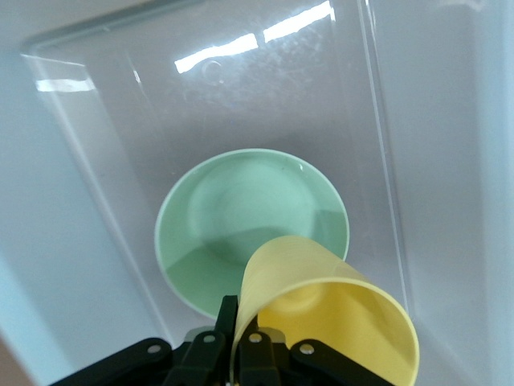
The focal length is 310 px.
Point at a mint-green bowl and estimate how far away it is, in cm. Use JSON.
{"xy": [246, 197], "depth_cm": 23.3}
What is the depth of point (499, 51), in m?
0.18
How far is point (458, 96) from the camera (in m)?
0.21
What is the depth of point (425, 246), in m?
0.25
